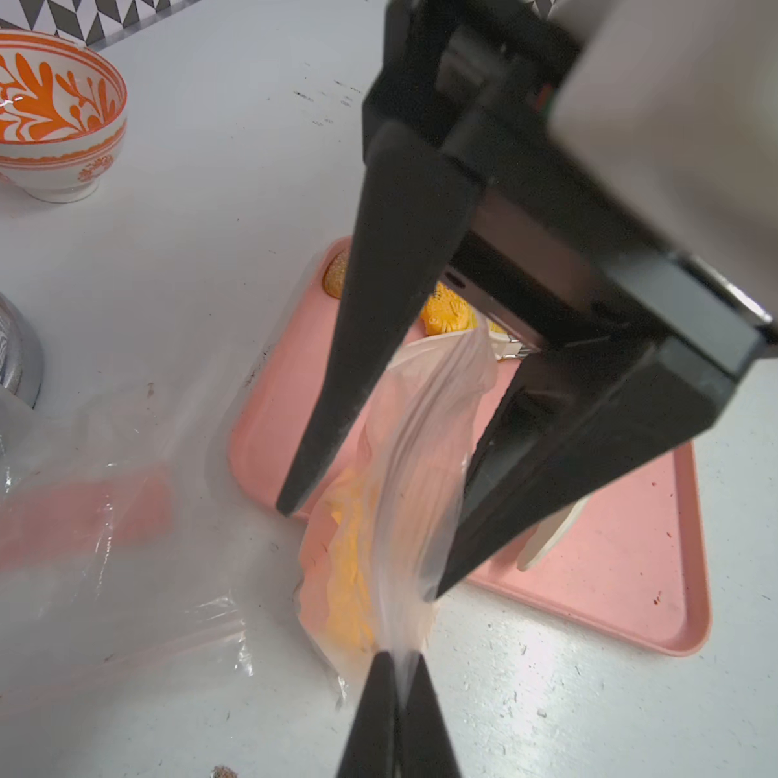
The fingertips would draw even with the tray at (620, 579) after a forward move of 13.6 cm.
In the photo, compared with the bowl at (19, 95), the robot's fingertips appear lower.
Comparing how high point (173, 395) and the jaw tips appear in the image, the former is higher.
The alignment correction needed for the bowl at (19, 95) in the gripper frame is 24.9 cm left and 13.6 cm up.
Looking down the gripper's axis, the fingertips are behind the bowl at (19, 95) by 30.5 cm.
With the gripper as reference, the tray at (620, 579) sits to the right.
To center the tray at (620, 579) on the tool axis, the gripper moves 15.4 cm right and 12.1 cm down.
